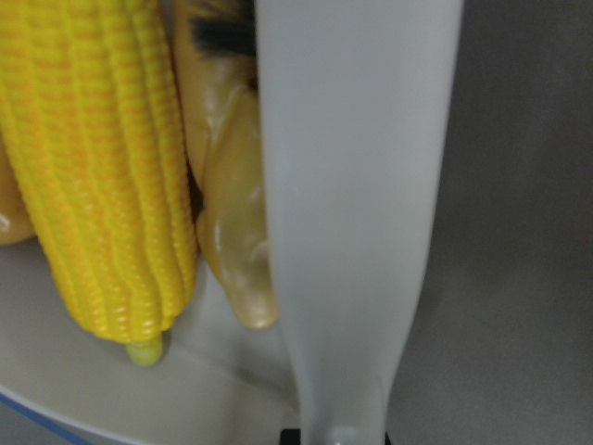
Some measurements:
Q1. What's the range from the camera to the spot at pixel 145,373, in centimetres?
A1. Its depth is about 18.8 centimetres.

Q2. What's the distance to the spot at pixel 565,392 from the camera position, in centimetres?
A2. Its depth is about 14.7 centimetres.

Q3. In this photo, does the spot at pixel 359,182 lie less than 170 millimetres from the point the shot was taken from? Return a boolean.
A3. true

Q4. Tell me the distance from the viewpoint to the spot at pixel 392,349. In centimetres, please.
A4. About 11.7 centimetres from the camera.

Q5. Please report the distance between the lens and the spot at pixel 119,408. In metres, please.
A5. Depth: 0.175 metres.

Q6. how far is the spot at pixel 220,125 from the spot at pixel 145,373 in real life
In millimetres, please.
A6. Somewhere around 124 millimetres.

